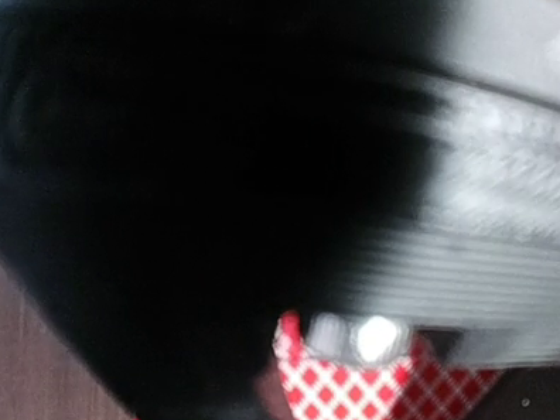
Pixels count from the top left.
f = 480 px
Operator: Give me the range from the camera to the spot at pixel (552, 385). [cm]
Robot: 4.7
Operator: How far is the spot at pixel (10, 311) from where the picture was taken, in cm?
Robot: 26.6
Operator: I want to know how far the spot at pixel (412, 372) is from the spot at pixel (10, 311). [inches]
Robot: 11.3
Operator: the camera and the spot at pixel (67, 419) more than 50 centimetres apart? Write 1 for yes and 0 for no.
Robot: 0
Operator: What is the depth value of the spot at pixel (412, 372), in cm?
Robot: 5.5
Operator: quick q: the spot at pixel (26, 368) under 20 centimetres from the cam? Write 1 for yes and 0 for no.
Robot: 0
